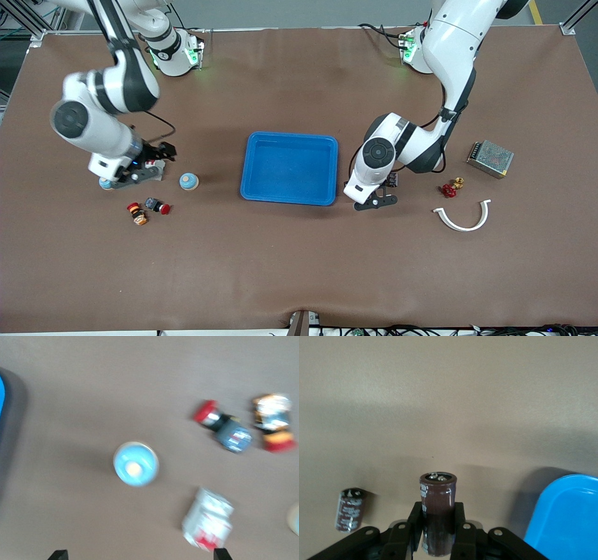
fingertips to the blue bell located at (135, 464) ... 178 mm.
